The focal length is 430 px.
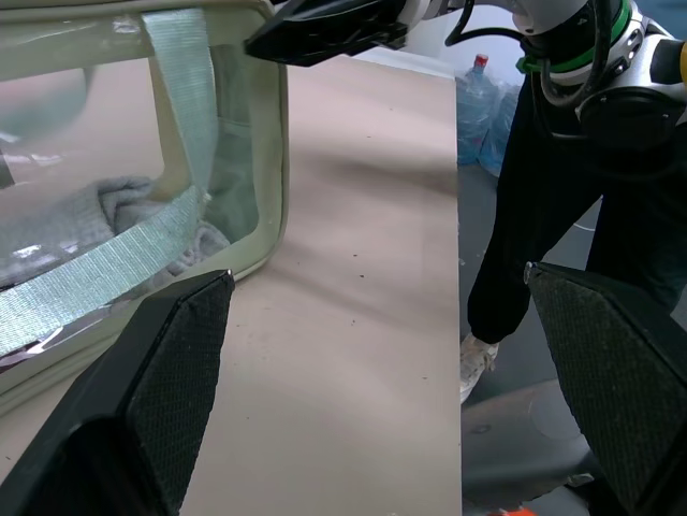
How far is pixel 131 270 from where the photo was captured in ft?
0.666

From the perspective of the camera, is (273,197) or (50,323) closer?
(50,323)

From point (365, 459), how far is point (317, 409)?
33 mm

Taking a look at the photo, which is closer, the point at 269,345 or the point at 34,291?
the point at 34,291

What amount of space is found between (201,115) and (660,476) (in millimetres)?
198

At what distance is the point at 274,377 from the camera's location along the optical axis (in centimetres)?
21.5

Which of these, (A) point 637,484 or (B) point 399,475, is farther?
(B) point 399,475

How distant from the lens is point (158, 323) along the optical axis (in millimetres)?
71

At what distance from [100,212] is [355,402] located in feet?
0.544

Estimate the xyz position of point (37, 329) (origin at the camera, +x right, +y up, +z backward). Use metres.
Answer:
(-0.128, -0.029, -0.173)

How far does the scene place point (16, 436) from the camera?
0.177 metres

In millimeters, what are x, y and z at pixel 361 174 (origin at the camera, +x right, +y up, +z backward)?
(14, 75, -375)

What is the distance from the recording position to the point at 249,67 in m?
0.211

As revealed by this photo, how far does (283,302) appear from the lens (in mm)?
254

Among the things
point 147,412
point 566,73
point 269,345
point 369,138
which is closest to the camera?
point 147,412

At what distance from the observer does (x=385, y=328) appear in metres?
0.249

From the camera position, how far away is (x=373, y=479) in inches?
7.18

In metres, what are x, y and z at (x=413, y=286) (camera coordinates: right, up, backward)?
(0.045, -0.018, -0.278)

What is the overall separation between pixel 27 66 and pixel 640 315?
19.2cm

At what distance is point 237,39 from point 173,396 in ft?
0.597

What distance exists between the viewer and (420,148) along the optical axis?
0.427 m

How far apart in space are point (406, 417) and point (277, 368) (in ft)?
0.228

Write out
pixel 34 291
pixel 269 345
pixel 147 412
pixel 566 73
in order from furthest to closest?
pixel 566 73 > pixel 269 345 > pixel 34 291 > pixel 147 412
